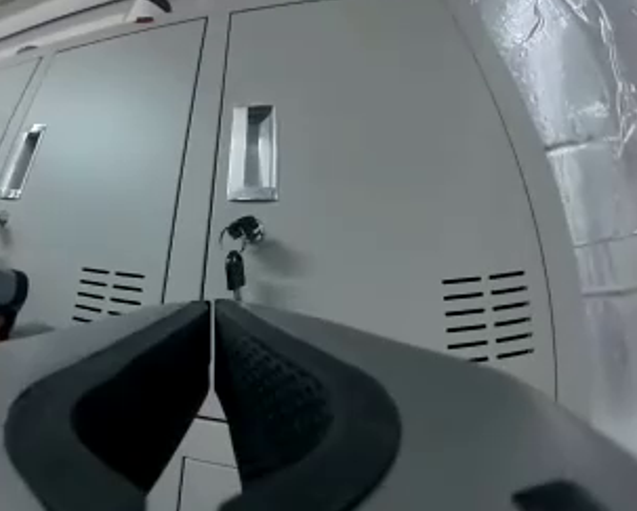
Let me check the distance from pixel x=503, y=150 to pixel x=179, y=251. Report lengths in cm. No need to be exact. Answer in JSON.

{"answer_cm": 28}

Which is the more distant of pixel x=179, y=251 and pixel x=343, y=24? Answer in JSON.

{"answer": "pixel x=343, y=24"}

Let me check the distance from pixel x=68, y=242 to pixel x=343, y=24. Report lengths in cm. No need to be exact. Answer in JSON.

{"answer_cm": 37}

